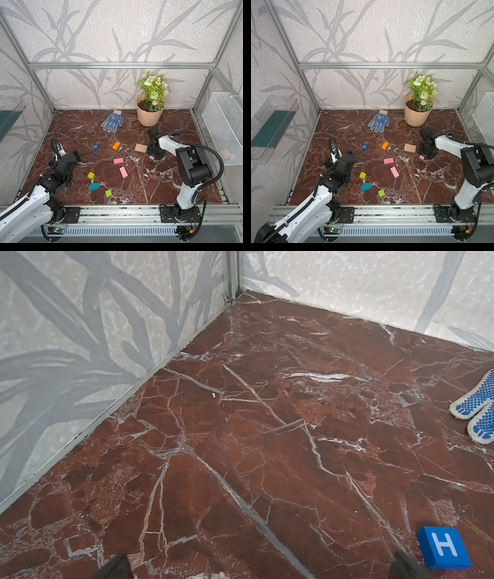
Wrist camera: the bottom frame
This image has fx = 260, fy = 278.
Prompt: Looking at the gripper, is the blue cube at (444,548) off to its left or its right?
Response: right

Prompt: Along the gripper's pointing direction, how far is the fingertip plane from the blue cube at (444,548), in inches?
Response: 4

